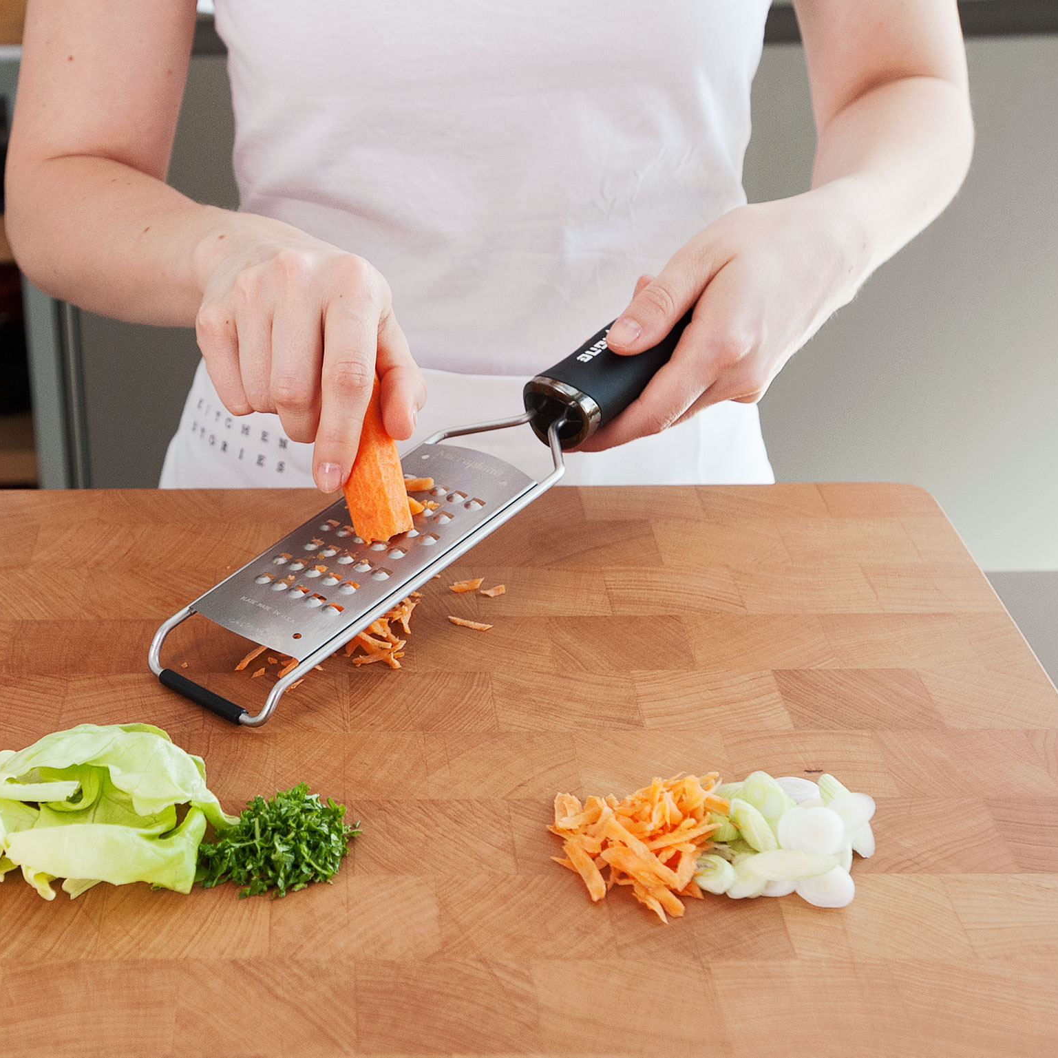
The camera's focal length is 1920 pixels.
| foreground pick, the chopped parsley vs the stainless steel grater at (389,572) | The chopped parsley. |
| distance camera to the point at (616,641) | 36.3 inches. |
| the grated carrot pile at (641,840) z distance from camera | 30.8 inches. |
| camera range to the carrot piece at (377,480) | 34.8 inches. |
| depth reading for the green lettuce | 31.0 inches. |
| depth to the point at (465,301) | 45.0 inches. |
